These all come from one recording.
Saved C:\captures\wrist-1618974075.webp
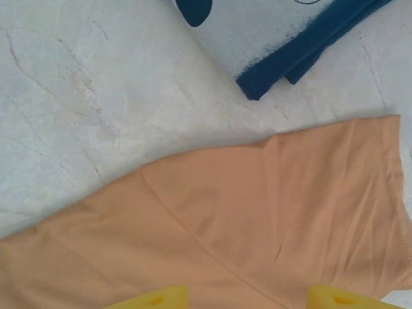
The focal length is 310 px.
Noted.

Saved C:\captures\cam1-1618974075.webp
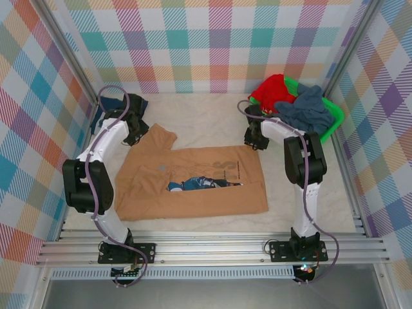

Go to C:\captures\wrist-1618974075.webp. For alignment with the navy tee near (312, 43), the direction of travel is right.
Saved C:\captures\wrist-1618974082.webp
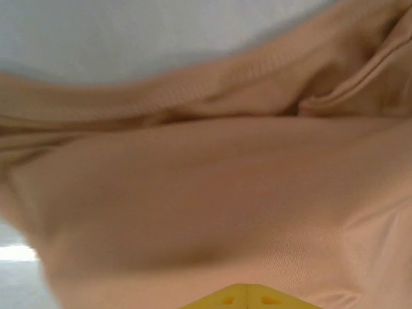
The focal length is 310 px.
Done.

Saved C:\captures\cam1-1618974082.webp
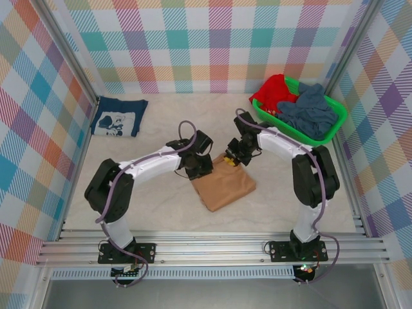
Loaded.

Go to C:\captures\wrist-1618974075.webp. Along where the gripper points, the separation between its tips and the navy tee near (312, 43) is 15.0 centimeters.
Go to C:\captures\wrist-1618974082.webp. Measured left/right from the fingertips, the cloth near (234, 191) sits 0.5 centimeters to the left.
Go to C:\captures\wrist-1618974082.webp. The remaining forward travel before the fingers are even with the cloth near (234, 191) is 5.4 centimeters.
